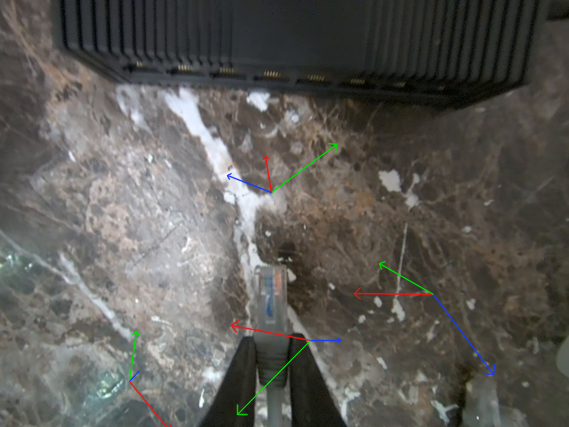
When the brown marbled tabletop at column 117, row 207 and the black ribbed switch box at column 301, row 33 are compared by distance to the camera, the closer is the black ribbed switch box.
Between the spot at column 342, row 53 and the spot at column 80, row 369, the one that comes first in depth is the spot at column 342, row 53.
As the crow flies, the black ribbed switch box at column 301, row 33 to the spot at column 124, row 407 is 167mm.
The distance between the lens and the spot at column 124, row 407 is 114mm.
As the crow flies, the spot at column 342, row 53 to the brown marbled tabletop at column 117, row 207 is 101mm.
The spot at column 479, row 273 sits 113mm from the camera.
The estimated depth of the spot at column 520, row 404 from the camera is 126mm.
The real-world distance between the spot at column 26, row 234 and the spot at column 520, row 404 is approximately 245mm.
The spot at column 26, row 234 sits 98mm from the camera.
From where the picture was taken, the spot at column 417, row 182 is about 105mm away.
